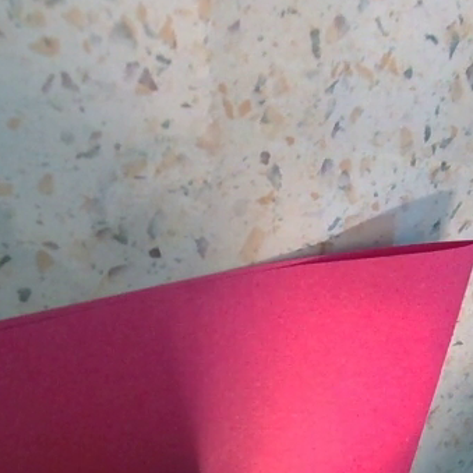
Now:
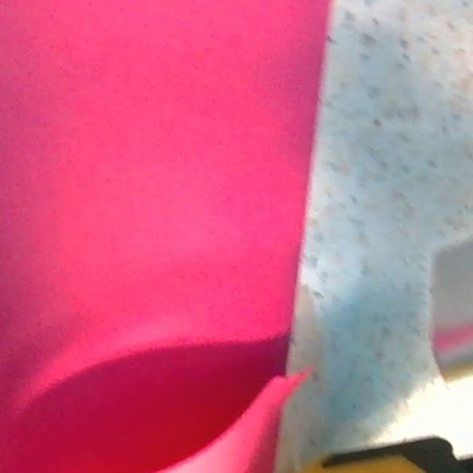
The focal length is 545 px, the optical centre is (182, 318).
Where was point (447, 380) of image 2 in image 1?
moved
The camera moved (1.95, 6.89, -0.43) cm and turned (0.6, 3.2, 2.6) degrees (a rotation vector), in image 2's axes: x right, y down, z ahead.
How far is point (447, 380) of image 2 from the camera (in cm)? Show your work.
In image 1: it moved, so can't triangulate
Depth ≈ 9.0 cm
